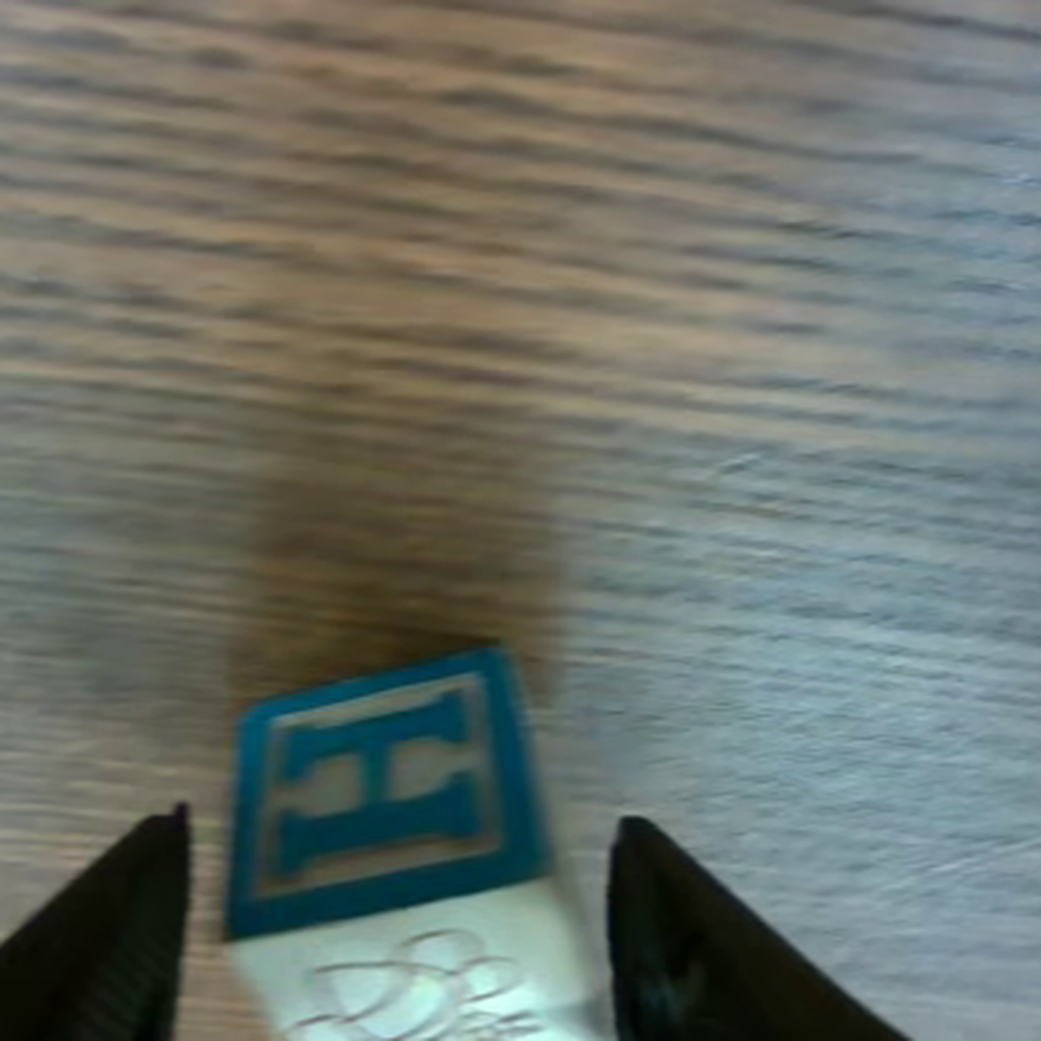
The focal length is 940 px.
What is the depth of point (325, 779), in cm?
9.3
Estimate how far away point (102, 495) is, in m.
0.090
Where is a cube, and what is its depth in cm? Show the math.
Position in the image: (403, 923)
Edge pixels: (225, 916), (547, 841)
Span in the image = sqrt((547 - 225)**2 + (916 - 841)**2) = 331 px
Actual span ~ 2.9 cm
Depth = focal length * actual span / span in the image = 940 * 2.9 / 331 = 8.2 cm
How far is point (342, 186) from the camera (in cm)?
7.7
